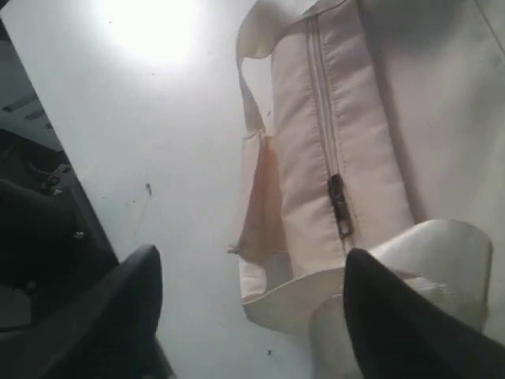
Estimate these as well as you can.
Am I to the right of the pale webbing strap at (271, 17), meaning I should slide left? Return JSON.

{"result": false}

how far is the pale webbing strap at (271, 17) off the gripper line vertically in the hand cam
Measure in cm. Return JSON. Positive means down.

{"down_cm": -7.9}

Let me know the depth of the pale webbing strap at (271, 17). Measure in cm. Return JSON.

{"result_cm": 29.9}

